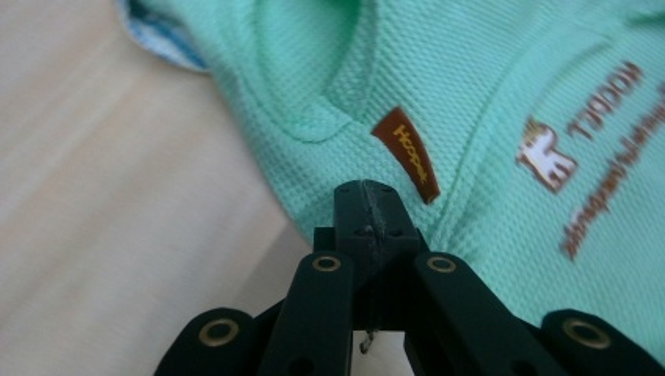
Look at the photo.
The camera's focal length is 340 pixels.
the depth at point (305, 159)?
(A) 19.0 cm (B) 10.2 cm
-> B
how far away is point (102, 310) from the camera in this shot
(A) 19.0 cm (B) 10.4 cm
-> B
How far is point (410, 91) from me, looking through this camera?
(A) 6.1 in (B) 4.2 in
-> B
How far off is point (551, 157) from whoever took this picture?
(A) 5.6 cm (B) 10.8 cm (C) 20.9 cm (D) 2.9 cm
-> B
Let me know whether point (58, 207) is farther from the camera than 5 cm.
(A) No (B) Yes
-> B
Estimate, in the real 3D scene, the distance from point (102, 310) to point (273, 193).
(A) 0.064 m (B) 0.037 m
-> A
